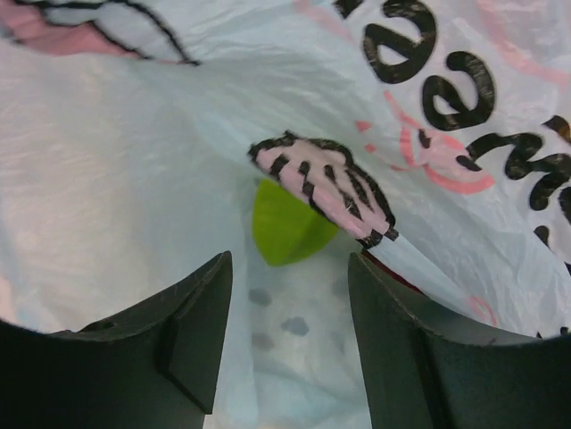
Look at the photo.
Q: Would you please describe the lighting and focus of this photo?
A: The photo is rather dim and soft in focus, with a bluish tint.
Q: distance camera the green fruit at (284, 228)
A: about 21 cm
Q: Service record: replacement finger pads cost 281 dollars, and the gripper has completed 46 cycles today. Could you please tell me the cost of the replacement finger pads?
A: 281 dollars
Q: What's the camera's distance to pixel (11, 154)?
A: about 25 cm
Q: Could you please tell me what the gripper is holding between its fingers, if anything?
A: The gripper doesn't appear to be holding anything, as its fingers are open with a gap between them.
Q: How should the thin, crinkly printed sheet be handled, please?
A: Gently, to avoid tearing or snagging it.
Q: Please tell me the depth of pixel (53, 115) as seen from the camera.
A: about 24 cm
